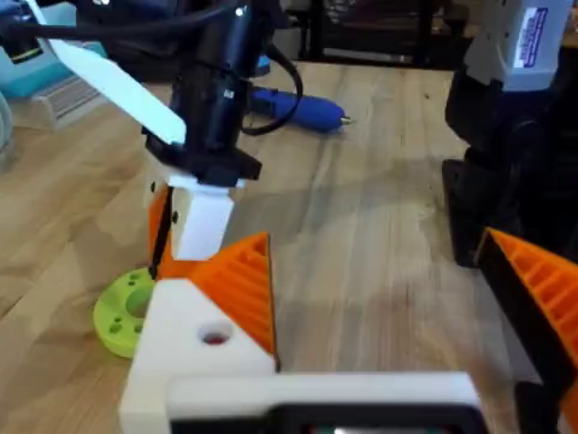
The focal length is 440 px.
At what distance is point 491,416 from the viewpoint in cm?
30.2

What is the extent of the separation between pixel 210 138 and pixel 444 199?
0.316 m

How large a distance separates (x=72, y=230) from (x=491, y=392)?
41.7 cm

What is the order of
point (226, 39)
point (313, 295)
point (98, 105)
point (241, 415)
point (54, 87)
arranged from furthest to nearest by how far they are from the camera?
point (98, 105) → point (54, 87) → point (313, 295) → point (226, 39) → point (241, 415)

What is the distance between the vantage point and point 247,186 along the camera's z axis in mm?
535

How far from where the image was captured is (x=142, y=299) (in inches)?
14.47

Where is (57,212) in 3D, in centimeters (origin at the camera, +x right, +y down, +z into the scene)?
(-26.2, -0.5, 48.7)

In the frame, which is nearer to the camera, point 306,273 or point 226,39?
point 226,39

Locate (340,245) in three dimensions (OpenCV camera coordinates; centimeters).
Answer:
(5.2, 2.9, 44.6)

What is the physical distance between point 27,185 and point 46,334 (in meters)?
0.263

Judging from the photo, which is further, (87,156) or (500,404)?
(87,156)

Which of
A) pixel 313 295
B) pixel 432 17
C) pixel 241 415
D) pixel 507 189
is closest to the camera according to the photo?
pixel 241 415

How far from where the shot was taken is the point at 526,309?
135mm

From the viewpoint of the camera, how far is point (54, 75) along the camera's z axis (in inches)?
26.08

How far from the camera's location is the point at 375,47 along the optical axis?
1831mm

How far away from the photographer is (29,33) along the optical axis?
0.762ft

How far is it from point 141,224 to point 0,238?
0.472 ft

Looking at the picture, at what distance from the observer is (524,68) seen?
375 mm

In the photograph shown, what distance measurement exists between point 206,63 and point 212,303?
0.217m

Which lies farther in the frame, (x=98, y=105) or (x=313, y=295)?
(x=98, y=105)

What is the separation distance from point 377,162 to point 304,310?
28.1cm

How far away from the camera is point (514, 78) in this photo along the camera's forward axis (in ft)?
1.242

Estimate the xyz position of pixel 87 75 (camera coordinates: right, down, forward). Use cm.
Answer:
(-12.0, -8.4, 25.7)
